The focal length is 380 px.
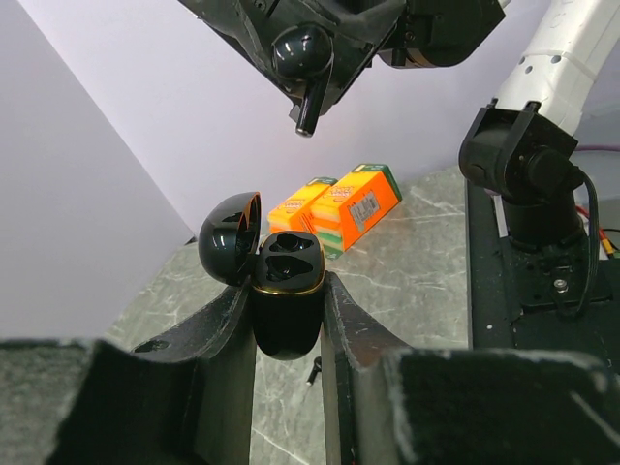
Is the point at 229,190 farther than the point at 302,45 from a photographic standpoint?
Yes

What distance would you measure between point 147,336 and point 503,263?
57.9cm

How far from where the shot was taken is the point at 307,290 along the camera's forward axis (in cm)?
11.1

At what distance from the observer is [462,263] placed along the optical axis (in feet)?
1.441

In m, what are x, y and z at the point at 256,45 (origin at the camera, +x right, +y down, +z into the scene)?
(-0.017, -0.062, 0.123)

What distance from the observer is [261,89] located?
69.8 cm

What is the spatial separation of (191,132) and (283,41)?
75.6 cm

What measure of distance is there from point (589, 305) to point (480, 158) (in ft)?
0.512

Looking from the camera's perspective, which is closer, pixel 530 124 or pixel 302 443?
pixel 530 124

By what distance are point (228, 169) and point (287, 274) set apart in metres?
0.751

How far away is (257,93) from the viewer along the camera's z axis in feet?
2.311

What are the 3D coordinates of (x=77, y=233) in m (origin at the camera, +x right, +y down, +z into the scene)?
(-0.465, -0.002, 0.755)

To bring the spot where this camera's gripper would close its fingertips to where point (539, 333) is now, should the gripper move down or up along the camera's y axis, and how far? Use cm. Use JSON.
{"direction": "down", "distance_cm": 6.7}

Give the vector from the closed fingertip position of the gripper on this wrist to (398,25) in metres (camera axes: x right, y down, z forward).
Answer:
(0.065, -0.156, 0.099)

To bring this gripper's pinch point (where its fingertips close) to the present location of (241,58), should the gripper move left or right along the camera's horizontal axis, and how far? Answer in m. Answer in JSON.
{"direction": "left", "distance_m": 0.114}

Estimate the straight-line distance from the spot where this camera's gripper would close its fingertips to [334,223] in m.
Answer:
0.430

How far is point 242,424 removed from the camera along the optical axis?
0.321 ft

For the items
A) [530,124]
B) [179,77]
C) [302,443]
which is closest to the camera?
[530,124]

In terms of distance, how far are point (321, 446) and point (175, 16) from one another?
0.702m

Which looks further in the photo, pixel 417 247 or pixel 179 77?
pixel 179 77

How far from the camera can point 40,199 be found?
2.321ft

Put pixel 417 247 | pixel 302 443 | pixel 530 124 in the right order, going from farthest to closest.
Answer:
1. pixel 417 247
2. pixel 302 443
3. pixel 530 124

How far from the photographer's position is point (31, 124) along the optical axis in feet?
2.338

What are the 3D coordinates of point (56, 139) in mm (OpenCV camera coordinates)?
(-503, -191, 748)

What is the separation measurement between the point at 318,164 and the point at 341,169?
4.8cm

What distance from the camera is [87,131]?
0.804 m

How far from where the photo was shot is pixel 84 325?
0.742m
